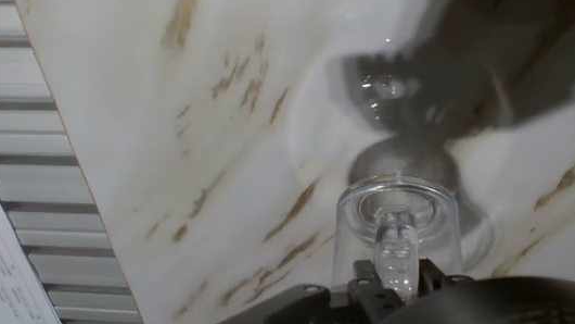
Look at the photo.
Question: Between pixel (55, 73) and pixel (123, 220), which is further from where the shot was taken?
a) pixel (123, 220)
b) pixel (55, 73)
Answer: a

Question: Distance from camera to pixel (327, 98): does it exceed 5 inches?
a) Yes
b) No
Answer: a

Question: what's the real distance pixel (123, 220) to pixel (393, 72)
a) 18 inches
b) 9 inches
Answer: b

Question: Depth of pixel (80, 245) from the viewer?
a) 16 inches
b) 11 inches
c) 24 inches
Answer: a

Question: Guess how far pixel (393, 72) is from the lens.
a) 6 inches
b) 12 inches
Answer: b

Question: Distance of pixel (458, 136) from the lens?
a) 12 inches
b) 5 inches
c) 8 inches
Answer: a

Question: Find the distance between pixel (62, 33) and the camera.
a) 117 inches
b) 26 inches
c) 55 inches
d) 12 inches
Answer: d

